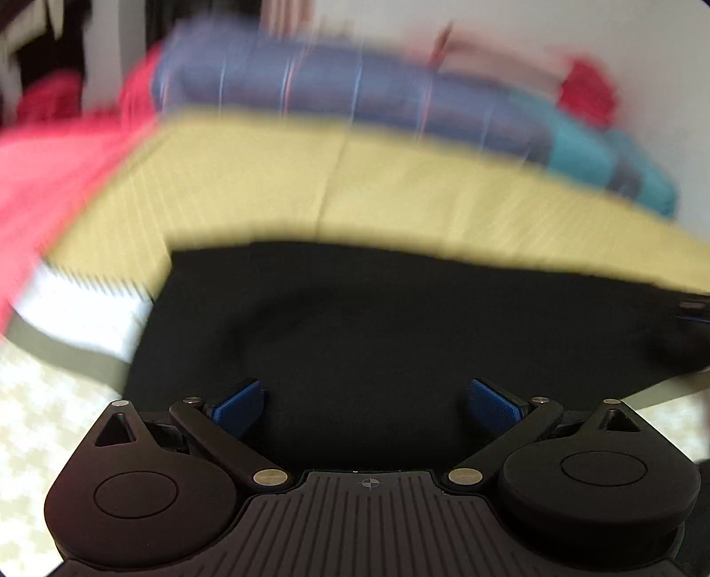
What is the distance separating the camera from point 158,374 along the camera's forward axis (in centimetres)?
14.9

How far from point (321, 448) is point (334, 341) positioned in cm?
5.9

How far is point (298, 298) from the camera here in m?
0.190

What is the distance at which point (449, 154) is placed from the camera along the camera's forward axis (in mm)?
362

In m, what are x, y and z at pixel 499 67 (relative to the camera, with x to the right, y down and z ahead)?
(0.452, -0.799, 0.870)

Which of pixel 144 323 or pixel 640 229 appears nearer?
pixel 144 323

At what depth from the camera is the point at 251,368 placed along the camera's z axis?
0.160m

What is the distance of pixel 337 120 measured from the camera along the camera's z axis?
68.2cm

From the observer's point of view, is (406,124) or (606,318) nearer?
(606,318)

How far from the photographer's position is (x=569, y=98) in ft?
3.141

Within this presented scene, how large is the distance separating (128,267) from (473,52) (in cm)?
116.3

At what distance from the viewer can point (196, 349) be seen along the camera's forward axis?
0.527ft

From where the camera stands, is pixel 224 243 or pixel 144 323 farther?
pixel 224 243

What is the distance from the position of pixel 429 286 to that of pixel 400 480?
0.167 m

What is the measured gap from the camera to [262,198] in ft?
0.816

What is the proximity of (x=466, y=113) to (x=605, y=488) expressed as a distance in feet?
2.690

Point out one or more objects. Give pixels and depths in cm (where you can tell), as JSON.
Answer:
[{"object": "black pants", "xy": [400, 320], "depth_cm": 19.7}, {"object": "yellow bed cover", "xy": [400, 195], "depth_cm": 28.3}, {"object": "red blanket", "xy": [49, 178]}]

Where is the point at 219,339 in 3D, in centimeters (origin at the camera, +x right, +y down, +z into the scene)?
(-8.0, 2.1, 16.6)
